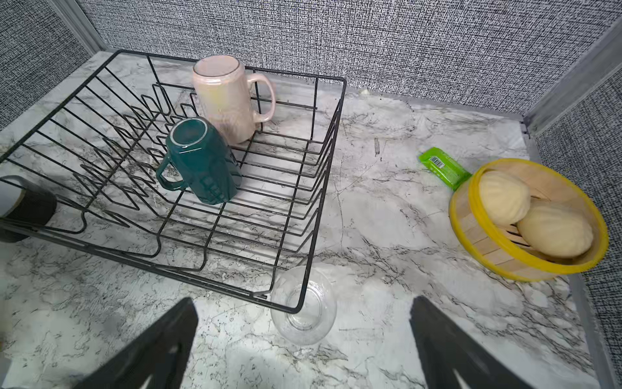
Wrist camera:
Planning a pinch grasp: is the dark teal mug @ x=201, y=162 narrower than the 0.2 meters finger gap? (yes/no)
yes
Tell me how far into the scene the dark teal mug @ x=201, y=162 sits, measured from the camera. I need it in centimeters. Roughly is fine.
around 29 centimeters
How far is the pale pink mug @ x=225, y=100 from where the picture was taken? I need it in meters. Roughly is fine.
around 0.35 meters
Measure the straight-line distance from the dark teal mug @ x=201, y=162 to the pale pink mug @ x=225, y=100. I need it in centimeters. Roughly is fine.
around 12 centimeters
